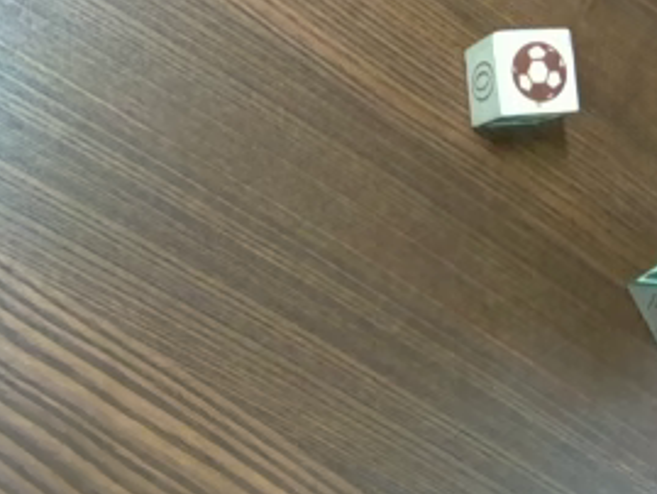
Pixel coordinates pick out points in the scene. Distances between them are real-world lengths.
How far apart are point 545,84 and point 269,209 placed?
107 mm

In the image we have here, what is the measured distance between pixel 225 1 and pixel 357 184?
8.3 cm

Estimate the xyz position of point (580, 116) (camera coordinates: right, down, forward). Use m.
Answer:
(0.099, -0.052, 0.315)

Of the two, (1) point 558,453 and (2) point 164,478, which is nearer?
(2) point 164,478

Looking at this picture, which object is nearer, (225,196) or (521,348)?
(225,196)

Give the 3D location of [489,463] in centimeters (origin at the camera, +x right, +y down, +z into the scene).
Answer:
(6.0, 8.1, 30.5)

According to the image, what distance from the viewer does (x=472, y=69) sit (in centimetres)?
29.3

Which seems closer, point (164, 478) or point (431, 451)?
point (164, 478)

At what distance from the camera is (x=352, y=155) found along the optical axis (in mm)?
295

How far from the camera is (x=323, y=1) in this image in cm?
29.4

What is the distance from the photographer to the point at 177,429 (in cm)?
28.0

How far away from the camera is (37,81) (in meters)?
0.271

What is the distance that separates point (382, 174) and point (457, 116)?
1.50 inches

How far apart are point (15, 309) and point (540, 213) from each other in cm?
19.7

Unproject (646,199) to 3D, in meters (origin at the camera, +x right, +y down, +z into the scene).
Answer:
(0.127, -0.019, 0.321)

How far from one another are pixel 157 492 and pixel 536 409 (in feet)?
0.472

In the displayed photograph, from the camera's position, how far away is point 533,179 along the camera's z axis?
12.23 inches

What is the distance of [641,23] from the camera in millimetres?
322

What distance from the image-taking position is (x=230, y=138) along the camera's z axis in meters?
0.285

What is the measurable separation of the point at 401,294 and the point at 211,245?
0.240ft

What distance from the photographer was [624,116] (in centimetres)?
31.9
